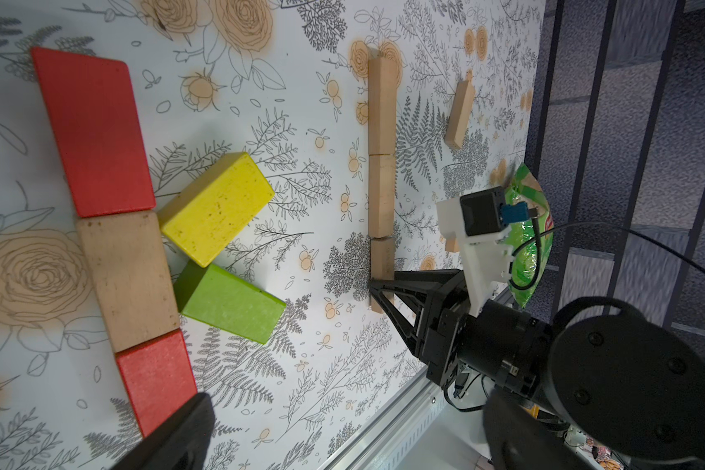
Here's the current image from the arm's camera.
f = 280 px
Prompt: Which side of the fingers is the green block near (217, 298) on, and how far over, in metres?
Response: It's 0.072 metres left.

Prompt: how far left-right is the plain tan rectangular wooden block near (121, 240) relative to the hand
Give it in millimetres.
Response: Roughly 99 millimetres left.

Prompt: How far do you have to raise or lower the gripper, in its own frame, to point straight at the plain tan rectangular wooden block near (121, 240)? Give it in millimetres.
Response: It's 34 millimetres up in the gripper's frame.

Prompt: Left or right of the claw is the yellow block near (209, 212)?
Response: Pretty sure it's left.

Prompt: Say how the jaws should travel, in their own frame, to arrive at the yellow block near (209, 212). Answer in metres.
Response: You'd move 0.071 metres left, 0.036 metres up and 0.077 metres forward.

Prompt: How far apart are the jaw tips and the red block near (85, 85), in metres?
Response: Close to 0.150 metres.

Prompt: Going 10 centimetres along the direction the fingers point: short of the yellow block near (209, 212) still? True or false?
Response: false

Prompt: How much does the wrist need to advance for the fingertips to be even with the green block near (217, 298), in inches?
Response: About 2.6 inches.

